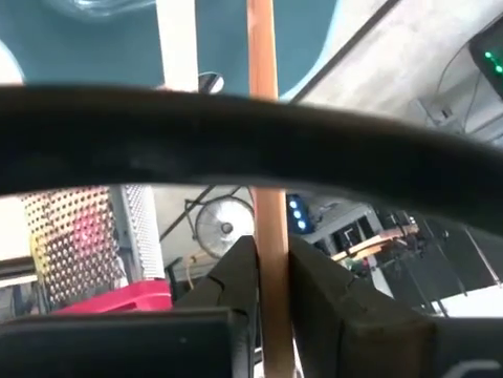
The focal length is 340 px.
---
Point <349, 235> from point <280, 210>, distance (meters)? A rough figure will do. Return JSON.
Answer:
{"estimate_m": 3.7}
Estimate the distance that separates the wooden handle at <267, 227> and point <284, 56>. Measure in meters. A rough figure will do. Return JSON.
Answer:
{"estimate_m": 0.2}
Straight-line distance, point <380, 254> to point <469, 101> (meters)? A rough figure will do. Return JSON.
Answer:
{"estimate_m": 1.8}
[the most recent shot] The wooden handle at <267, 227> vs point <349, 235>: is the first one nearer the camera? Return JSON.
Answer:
{"estimate": true}
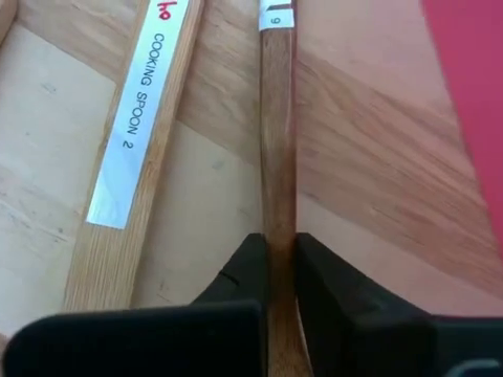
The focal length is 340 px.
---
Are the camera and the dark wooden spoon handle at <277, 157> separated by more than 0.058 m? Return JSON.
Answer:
{"estimate": true}
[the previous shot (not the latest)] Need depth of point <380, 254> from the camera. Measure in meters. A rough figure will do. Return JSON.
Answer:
{"estimate_m": 3.8}
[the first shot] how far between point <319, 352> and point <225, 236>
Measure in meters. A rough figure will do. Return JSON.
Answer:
{"estimate_m": 2.9}
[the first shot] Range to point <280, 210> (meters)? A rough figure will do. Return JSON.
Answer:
{"estimate_m": 0.1}
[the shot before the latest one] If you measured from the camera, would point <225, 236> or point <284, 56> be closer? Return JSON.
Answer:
{"estimate": "point <284, 56>"}
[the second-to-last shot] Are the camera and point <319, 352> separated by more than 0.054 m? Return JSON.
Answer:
{"estimate": true}
